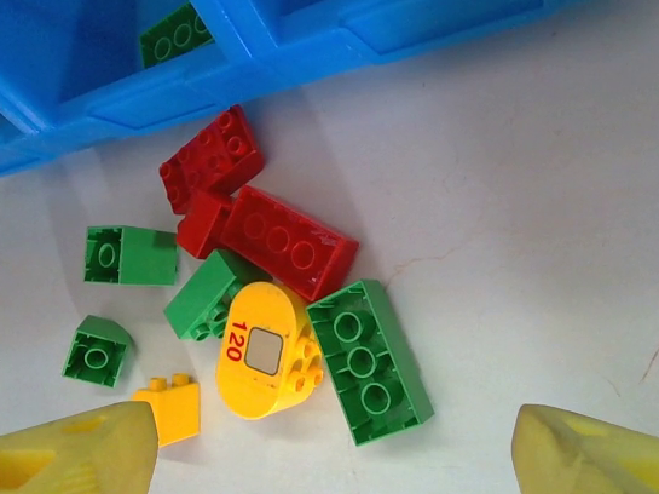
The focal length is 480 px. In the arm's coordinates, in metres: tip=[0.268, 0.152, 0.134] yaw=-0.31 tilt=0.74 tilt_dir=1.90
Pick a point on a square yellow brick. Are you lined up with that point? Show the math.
Square yellow brick: at (177, 402)
Spot straight below the gripper: (472, 362)
Error right in the image ≈ -0.154 m
Error up in the image ≈ -0.029 m
Image right, in the arm's axes = (cos(yaw), sin(yaw)) = (cos(-0.31), sin(-0.31)) = (0.952, -0.305)
Image up, in the arm's axes = (-sin(yaw), cos(yaw)) = (0.305, 0.952)
Move = error right * image right + error up * image up = -0.154 * (0.952, -0.305) + (-0.029) * (0.305, 0.952) = (-0.155, 0.019) m
Target = tip + move = (0.268, 0.152) + (-0.155, 0.019) = (0.113, 0.171) m
Length of the move = sqrt((-0.155)^2 + 0.019^2) = 0.156 m
Lined up (within 0.02 m)? 0.156 >= 0.02, so no
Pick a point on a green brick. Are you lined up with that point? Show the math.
Green brick: at (370, 358)
Spot straight below the gripper: (472, 362)
Error right in the image ≈ -0.042 m
Error up in the image ≈ 0.000 m
Image right, in the arm's axes = (cos(yaw), sin(yaw)) = (cos(-0.31), sin(-0.31)) = (0.952, -0.305)
Image up, in the arm's axes = (-sin(yaw), cos(yaw)) = (0.305, 0.952)
Move = error right * image right + error up * image up = -0.042 * (0.952, -0.305) + 0.000 * (0.305, 0.952) = (-0.040, 0.013) m
Target = tip + move = (0.268, 0.152) + (-0.040, 0.013) = (0.228, 0.165) m
Length of the move = sqrt((-0.040)^2 + 0.013^2) = 0.042 m
Lined up (within 0.02 m)? 0.042 >= 0.02, so no
